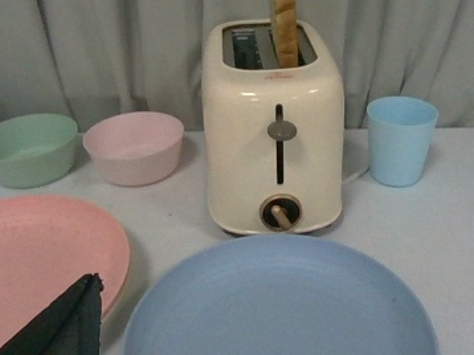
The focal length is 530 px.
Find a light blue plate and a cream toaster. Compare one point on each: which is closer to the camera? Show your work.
Light blue plate: at (282, 351), depth ≈ 39.9 cm
Cream toaster: at (273, 118), depth ≈ 44.7 cm
Compare the depths: 39.9 < 44.7
Closer: light blue plate
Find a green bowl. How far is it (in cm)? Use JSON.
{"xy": [32, 139], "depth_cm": 67.4}
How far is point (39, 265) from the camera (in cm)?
48.9
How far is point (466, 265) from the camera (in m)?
0.483
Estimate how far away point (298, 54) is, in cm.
53.7
